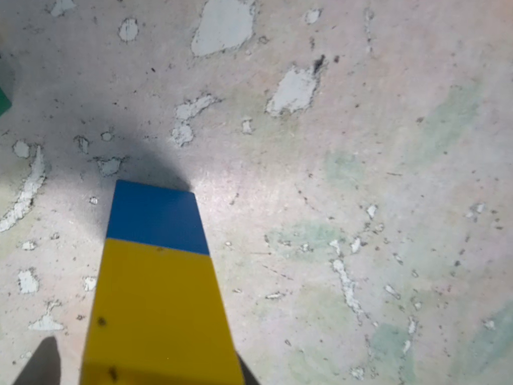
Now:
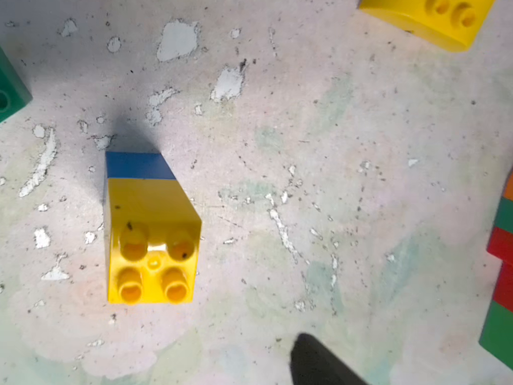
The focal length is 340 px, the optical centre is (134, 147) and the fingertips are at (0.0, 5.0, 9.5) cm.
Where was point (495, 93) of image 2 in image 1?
out of view
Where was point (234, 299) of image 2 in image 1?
[273, 361]
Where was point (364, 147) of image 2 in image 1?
[480, 184]
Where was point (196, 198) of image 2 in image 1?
[234, 241]
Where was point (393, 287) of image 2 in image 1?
[485, 358]
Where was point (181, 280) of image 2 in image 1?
out of view
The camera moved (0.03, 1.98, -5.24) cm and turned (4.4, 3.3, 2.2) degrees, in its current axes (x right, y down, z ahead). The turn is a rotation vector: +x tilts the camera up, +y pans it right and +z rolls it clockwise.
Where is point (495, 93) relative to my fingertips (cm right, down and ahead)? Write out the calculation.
In image 1: out of view, so can't triangulate
Estimated depth ≈ 19.8 cm
Right of the camera ≈ 21.1 cm
Down from the camera ≈ -3.0 cm
From the fingertips = (right, down, depth) − fingertips = (21.1, -3.0, 19.8) − (0.0, 5.0, 9.5) = (21.1, -8.0, 10.3) cm
Between the fingers? no
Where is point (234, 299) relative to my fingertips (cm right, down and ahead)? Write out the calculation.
In image 1: (273, 361)
Lens distortion: small
With the camera's turn undone = (273, 361) rotated by (-4.4, -3.3, -2.2) degrees = (266, 388)
Disparity in y = 388 − 299 = 89 px
Pixels from centre = 388 − 147 = 241 px
Depth = (focal length × move down − pixels from centre × move ahead) ÷ disparity = (340 × 1.98 − 241 × (-5.24)) ÷ 89 = (673.2 − (-1262.84)) ÷ 89 = 1936.04 ÷ 89 = 21.8 cm
Right of the camera ≈ 6.4 cm
Down from the camera ≈ 9.0 cm
From the fingertips = (right, down, depth) − fingertips = (6.4, 9.0, 21.8) − (0.0, 5.0, 9.5) = (6.4, 4.0, 12.3) cm
Between the fingers? no
